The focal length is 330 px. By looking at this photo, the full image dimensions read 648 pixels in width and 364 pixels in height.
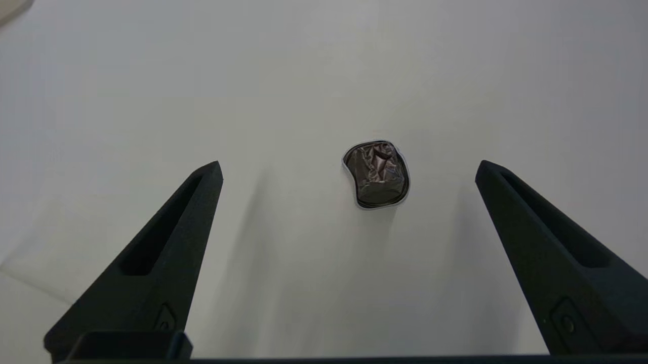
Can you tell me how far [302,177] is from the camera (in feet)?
0.551

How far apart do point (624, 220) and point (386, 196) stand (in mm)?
118

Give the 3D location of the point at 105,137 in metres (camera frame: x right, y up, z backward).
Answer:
(-0.122, 0.027, -0.176)

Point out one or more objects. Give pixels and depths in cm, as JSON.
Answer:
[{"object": "white table", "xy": [152, 76], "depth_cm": 18.3}, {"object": "coffee capsule", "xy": [376, 174], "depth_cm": 14.1}]

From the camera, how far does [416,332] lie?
0.152 metres

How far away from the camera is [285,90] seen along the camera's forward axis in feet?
0.584

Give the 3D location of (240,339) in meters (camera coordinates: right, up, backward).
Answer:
(-0.042, -0.072, -0.154)

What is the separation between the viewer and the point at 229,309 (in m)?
0.157

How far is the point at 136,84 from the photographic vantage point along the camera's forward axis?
182mm

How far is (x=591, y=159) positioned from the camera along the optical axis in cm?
16.5

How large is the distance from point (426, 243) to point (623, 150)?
0.113 metres

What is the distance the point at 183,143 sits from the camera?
17.4 cm

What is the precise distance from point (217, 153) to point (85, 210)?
7.4 centimetres

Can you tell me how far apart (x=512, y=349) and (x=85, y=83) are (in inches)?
10.30

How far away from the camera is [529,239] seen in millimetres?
89

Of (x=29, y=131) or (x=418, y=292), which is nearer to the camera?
(x=418, y=292)

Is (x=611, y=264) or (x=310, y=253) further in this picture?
(x=310, y=253)

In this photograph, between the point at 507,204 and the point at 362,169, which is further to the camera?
the point at 362,169
